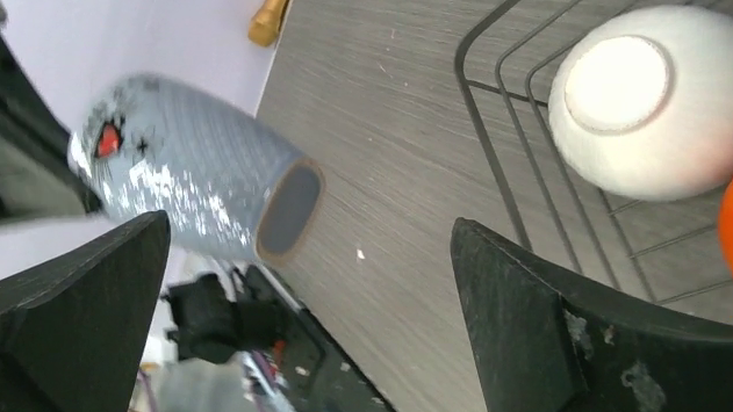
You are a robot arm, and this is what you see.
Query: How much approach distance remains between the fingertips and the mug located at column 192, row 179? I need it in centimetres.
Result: 2.9
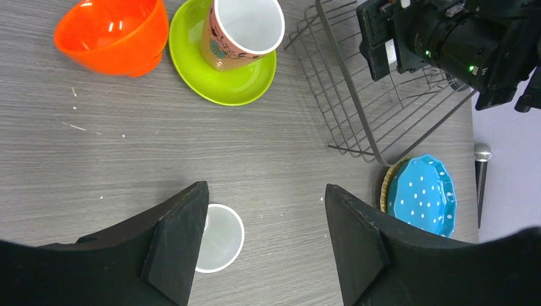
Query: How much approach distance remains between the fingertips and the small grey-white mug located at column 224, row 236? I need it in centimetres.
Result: 4.6
